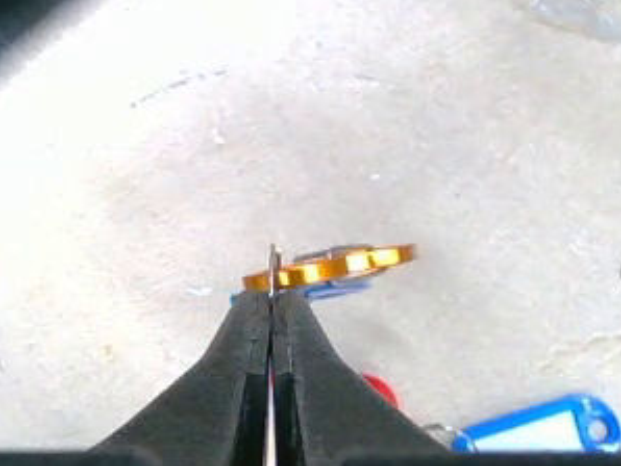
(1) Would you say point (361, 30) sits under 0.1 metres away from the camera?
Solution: no
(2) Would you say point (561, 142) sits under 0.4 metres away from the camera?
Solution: yes
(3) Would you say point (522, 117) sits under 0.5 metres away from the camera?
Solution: yes
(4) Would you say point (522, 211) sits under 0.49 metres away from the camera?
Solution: yes
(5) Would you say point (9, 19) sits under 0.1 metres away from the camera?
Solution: yes
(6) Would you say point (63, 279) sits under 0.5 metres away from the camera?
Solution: yes
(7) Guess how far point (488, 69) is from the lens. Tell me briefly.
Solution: Depth: 0.237 metres.
